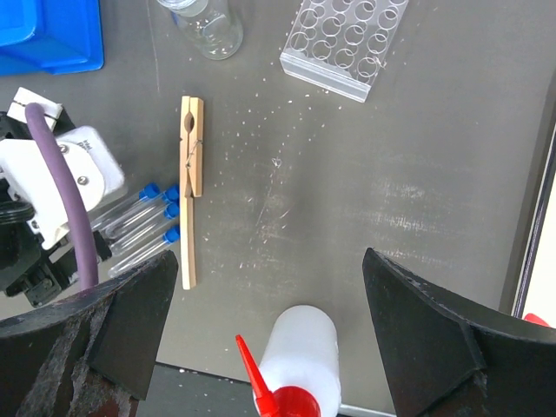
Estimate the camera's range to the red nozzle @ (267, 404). 0.180 meters
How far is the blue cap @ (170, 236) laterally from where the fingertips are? 0.097 meters to the left
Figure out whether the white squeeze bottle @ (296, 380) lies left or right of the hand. right
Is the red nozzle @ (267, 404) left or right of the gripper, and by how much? 0.002 meters to the left
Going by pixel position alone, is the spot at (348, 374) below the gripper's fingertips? yes
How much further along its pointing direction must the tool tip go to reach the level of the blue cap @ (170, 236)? 0.107 meters
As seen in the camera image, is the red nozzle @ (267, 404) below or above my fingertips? below
